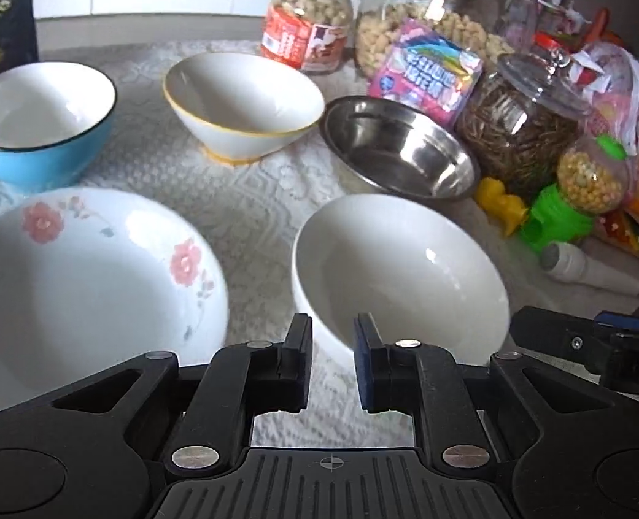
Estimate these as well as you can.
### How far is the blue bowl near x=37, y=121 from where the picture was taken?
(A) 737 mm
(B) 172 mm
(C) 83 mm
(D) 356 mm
(D)

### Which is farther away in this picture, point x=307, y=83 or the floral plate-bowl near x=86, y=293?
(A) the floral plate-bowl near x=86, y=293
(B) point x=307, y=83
(B)

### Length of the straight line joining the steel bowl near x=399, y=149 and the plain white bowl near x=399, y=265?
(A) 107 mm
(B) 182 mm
(B)

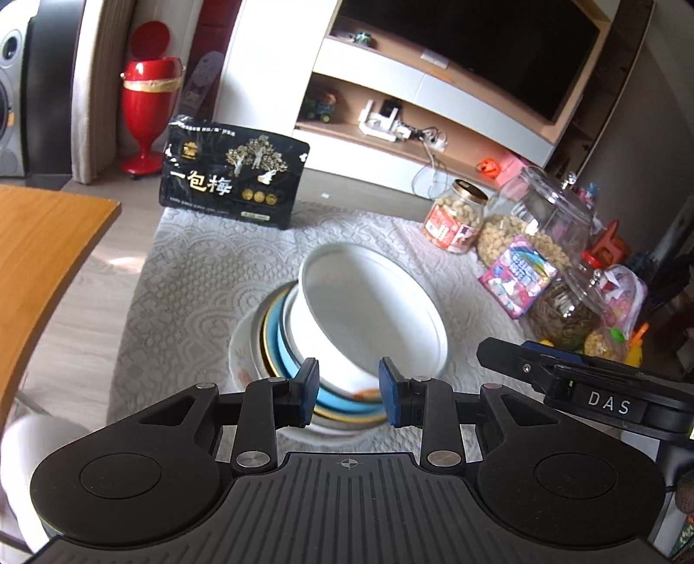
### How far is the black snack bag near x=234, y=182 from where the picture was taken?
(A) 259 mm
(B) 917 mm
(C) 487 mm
(C)

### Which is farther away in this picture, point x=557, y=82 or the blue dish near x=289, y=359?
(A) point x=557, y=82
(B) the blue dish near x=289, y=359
(A)

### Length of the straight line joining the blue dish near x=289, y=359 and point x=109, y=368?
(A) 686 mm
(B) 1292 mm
(A)

